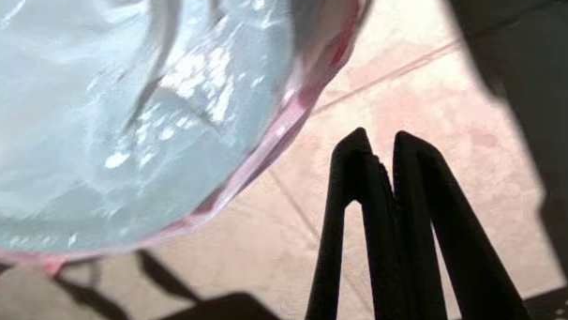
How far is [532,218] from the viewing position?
20.85 inches

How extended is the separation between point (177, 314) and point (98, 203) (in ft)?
1.478

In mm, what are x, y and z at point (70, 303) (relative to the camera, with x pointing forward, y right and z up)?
(714, -242, -164)

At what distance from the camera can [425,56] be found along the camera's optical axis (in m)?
0.481

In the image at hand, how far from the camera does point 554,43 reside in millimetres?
450

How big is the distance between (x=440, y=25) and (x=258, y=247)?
28.3cm

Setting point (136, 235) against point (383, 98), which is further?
point (383, 98)

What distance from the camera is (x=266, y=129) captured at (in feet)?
0.753

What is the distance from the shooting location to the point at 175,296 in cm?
67.2

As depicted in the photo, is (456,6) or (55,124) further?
(456,6)

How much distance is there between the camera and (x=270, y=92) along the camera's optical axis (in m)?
0.221

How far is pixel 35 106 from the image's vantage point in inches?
9.81

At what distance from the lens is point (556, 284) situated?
1.839 ft

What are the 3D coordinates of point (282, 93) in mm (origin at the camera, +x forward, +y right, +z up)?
(222, 0, 24)

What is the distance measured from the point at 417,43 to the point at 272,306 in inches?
12.84

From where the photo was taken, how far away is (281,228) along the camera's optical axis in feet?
1.954

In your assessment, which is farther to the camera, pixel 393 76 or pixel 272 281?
pixel 272 281

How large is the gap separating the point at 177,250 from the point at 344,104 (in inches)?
9.64

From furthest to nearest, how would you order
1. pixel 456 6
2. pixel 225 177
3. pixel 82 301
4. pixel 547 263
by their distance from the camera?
pixel 82 301 > pixel 547 263 > pixel 456 6 > pixel 225 177

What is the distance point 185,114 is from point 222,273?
1.409ft

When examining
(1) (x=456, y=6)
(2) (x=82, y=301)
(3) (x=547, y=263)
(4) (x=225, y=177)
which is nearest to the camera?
(4) (x=225, y=177)

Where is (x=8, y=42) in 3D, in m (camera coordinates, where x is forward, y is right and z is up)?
(0.239, -0.103, 0.044)
